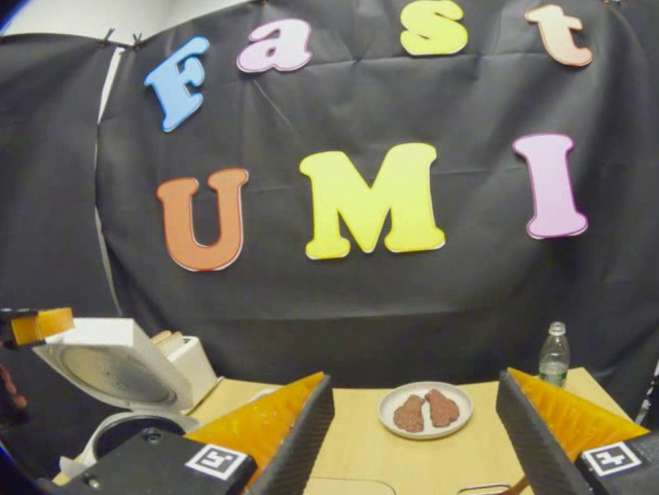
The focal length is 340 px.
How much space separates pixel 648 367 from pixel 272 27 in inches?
69.98

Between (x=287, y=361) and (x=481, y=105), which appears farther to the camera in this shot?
(x=287, y=361)

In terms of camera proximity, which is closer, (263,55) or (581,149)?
(581,149)

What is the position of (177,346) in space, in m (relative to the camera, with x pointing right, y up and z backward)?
(-0.404, -0.275, -0.747)

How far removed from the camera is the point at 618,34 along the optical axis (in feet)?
1.81

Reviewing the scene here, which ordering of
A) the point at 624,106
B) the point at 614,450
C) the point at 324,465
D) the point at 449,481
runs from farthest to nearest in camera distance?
1. the point at 624,106
2. the point at 324,465
3. the point at 449,481
4. the point at 614,450

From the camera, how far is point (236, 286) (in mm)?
895

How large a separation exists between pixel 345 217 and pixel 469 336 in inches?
18.57

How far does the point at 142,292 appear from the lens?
3.012ft

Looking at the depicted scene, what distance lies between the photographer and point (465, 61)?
744mm

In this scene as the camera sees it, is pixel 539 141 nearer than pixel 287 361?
Yes

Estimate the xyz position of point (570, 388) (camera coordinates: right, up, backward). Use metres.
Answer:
(0.512, -0.368, -0.526)

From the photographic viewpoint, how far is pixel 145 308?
0.92m

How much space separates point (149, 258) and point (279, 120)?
59.3 cm

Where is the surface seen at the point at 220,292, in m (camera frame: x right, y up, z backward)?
(-0.317, -0.142, -0.903)

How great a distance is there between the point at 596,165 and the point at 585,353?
630 mm

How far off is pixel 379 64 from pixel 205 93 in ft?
1.77

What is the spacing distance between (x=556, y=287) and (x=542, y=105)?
0.58 metres

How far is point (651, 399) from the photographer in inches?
24.21

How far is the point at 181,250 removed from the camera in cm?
91.0

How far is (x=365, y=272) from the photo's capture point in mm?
829

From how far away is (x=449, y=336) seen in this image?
0.78m

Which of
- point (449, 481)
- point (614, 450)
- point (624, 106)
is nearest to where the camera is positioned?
point (614, 450)
